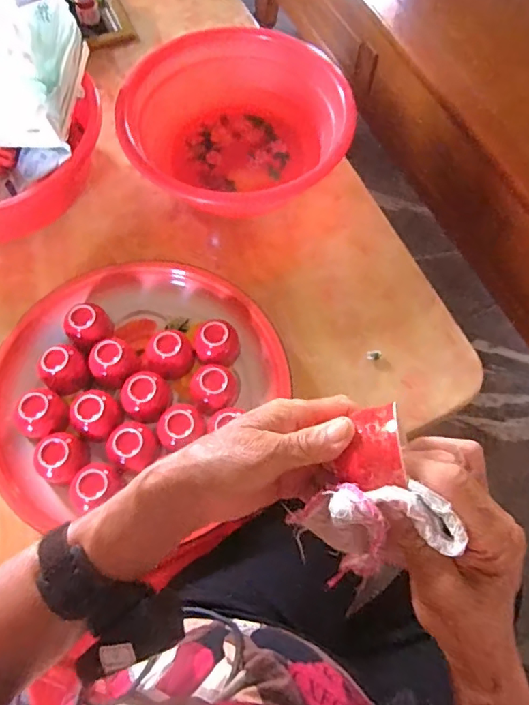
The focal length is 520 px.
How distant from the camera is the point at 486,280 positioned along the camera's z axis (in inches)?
48.29

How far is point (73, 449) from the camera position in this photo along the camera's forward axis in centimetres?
56.2

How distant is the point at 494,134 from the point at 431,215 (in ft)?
0.928

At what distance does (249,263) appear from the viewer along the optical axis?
706 mm

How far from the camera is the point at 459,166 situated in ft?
3.950

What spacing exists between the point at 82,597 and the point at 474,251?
1.161m

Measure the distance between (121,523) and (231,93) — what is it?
2.215 ft

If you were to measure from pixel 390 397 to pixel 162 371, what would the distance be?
10.69 inches

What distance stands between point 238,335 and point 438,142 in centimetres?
89.7

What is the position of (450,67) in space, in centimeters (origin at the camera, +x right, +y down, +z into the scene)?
(44.0, -67.1, 122.1)

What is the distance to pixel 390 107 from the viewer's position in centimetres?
132.3

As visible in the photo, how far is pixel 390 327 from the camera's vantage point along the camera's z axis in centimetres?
65.6

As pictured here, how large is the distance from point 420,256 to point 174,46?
86.6 centimetres

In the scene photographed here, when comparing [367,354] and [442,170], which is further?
[442,170]

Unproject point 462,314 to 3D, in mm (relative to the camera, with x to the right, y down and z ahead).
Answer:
(512, -98, 1339)

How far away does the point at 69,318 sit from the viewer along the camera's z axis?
601mm

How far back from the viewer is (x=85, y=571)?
31.2 cm

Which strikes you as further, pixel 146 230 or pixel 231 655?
pixel 146 230

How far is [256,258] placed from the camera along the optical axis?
2.333 ft

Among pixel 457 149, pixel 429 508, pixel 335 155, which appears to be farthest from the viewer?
pixel 457 149

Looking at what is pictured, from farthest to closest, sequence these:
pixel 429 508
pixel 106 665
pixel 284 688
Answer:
pixel 284 688 > pixel 106 665 > pixel 429 508

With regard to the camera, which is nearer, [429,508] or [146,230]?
[429,508]

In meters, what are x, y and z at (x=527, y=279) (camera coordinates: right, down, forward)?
(0.551, -0.152, 1.083)
